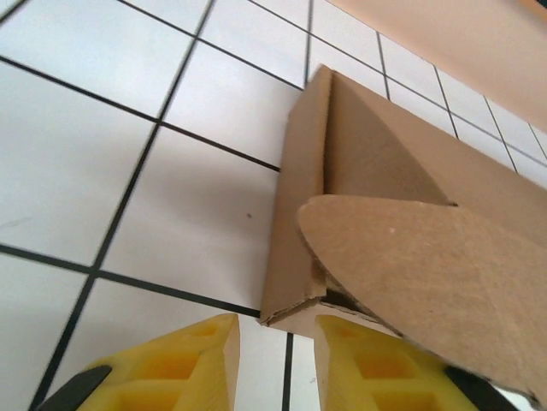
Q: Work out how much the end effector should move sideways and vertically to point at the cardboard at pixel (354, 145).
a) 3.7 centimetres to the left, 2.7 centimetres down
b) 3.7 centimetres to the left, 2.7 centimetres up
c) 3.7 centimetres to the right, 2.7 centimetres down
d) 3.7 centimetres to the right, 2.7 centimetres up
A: d) 3.7 centimetres to the right, 2.7 centimetres up
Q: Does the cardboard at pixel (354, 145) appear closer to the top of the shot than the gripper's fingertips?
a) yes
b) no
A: a) yes
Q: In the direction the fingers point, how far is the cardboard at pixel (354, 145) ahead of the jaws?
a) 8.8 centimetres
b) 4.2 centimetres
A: a) 8.8 centimetres
